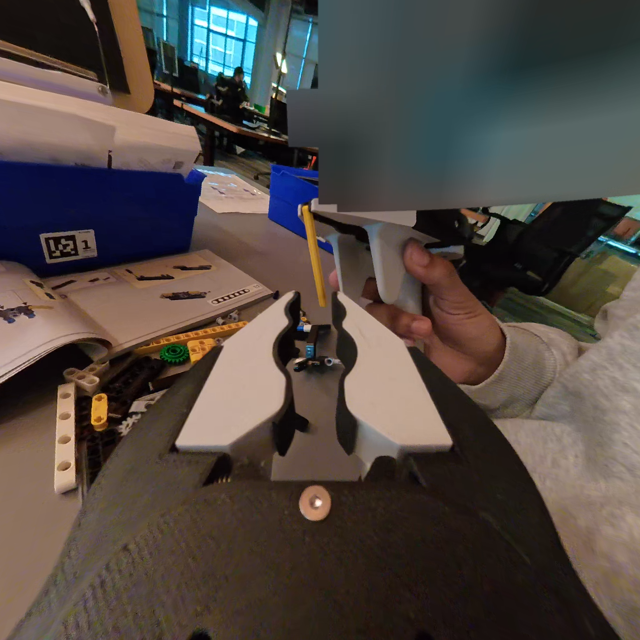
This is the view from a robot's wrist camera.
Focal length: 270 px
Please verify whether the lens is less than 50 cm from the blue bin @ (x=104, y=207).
yes

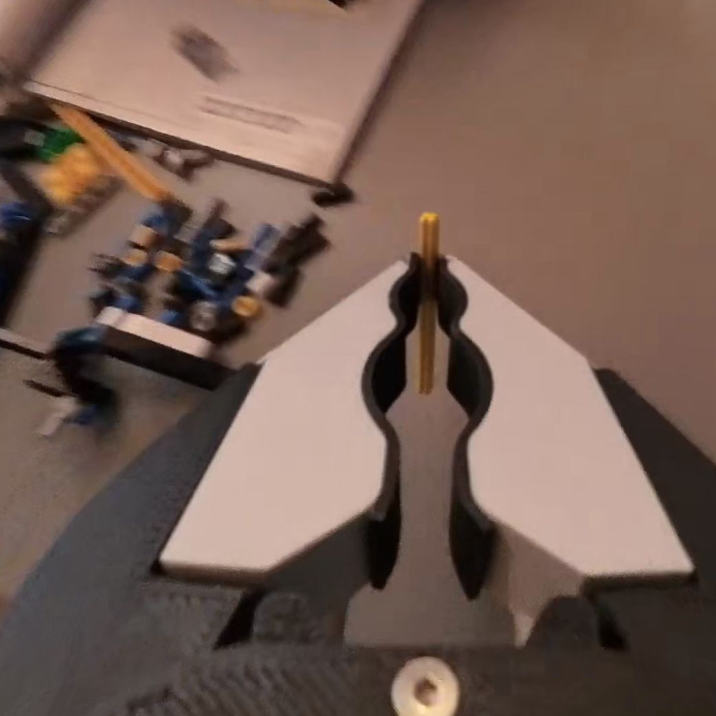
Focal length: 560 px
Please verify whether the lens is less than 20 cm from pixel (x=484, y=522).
yes

